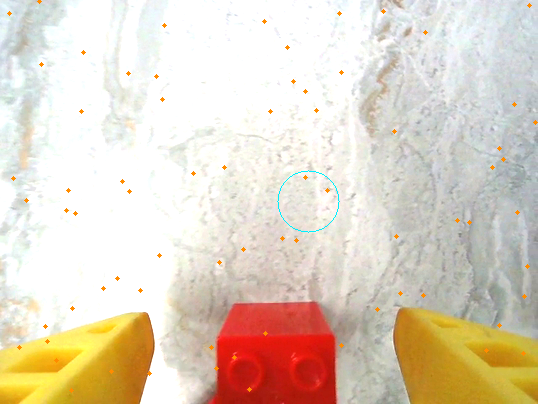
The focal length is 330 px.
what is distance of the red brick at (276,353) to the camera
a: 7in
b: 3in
b

